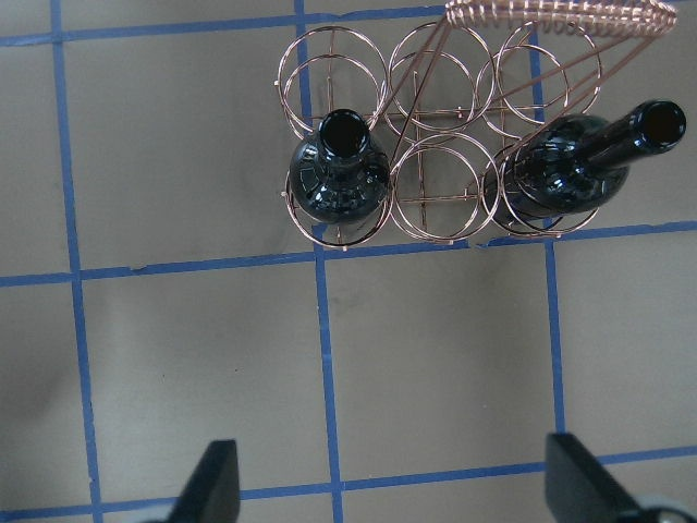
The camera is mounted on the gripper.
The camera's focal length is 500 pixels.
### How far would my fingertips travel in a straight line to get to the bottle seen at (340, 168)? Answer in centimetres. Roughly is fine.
16cm.

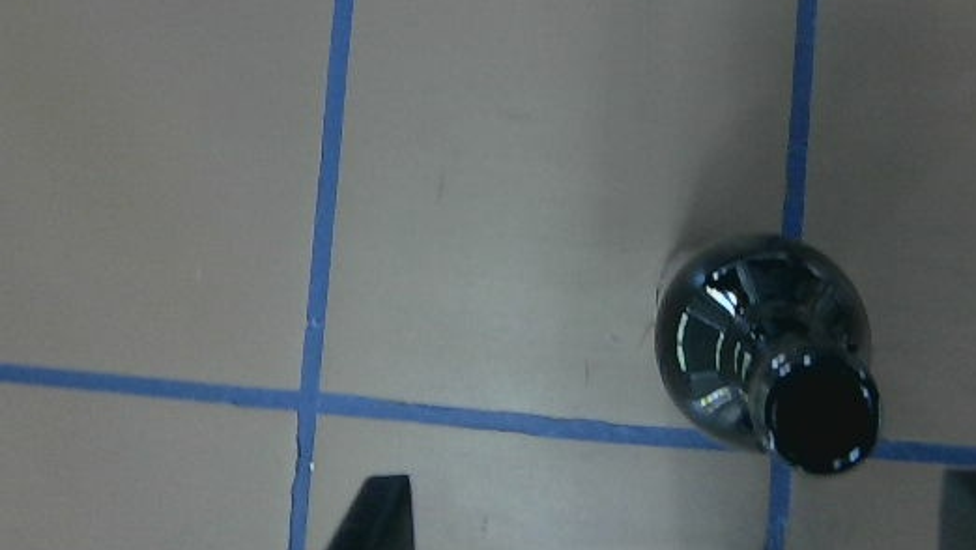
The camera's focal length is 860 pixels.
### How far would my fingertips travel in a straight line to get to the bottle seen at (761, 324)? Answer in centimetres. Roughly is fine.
14cm.

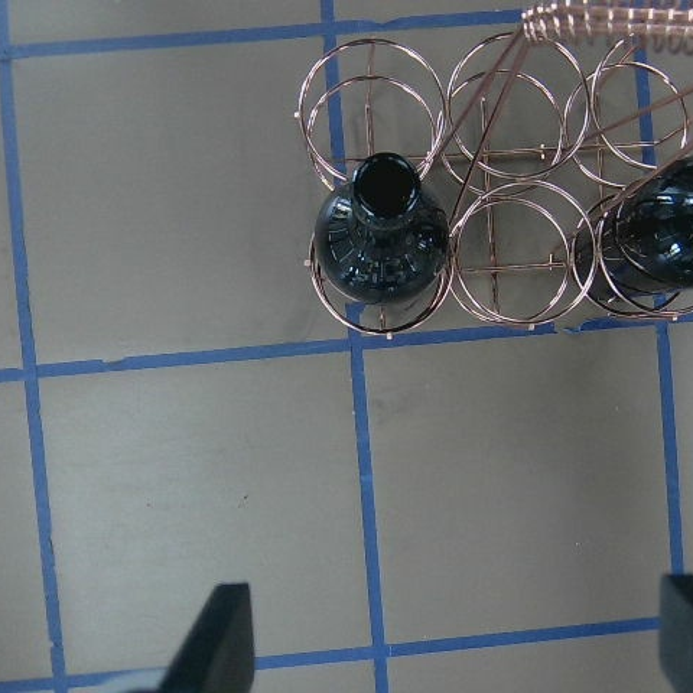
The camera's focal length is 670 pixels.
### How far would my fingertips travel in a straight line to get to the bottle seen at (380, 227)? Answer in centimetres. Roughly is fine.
15cm.

